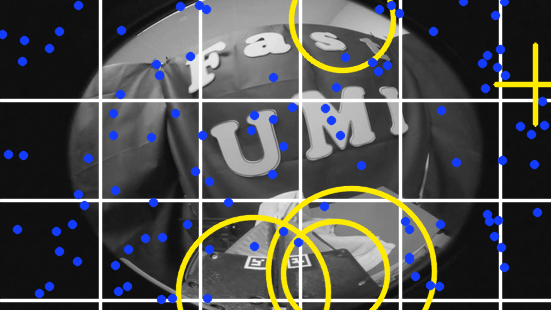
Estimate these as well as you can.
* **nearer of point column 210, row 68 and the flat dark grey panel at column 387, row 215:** flat dark grey panel at column 387, row 215
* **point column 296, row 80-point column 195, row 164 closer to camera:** point column 296, row 80
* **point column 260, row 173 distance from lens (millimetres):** 578
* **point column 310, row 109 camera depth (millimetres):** 481
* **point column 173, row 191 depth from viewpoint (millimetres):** 502
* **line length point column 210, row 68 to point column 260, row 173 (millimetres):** 614
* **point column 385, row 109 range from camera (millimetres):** 464
